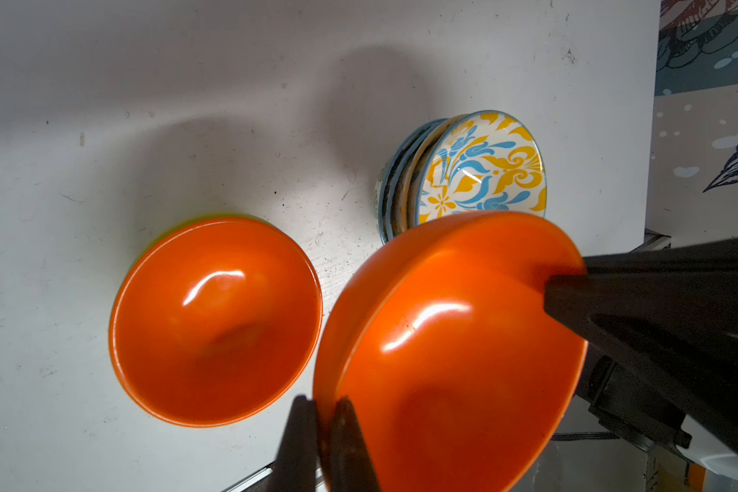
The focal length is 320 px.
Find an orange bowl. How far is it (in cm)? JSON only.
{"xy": [216, 316], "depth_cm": 22.3}
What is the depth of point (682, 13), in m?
0.44
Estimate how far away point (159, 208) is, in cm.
22.1
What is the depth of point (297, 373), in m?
0.20
